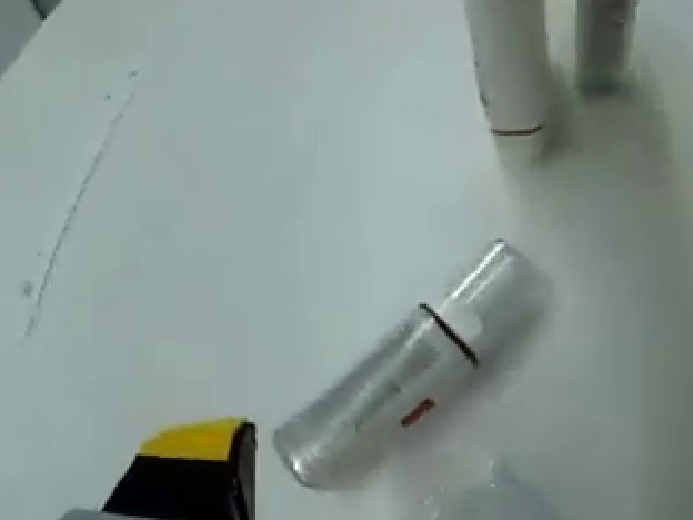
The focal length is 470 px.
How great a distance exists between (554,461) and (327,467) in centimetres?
8.5

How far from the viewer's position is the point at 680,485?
132 millimetres

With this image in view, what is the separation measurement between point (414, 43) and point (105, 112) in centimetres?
31.1

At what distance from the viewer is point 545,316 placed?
0.184m

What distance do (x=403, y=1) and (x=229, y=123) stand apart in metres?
0.162

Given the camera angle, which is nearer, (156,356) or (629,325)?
(629,325)

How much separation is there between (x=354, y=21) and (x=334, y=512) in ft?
1.067

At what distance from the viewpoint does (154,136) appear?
350mm

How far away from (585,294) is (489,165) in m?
0.084

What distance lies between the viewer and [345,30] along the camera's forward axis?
1.079 feet

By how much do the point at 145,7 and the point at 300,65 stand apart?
0.367 meters

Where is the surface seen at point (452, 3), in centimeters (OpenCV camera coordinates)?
(7.0, -18.8, 30.4)

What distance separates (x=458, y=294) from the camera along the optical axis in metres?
0.174

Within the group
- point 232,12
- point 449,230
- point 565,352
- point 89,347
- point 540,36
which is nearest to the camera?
point 540,36

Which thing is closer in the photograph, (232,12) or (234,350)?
(234,350)

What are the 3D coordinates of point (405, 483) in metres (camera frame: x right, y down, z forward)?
(0.019, 0.091, 0.175)

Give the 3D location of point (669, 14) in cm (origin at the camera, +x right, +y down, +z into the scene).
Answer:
(21.2, -16.7, 23.2)

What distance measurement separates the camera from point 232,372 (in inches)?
8.97

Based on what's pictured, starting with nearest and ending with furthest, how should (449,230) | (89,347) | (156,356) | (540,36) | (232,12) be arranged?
(540,36) → (449,230) → (156,356) → (89,347) → (232,12)

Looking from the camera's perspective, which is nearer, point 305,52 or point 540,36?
point 540,36

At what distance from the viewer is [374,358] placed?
173 millimetres

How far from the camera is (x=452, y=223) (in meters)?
0.220

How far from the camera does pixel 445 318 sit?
0.558 feet
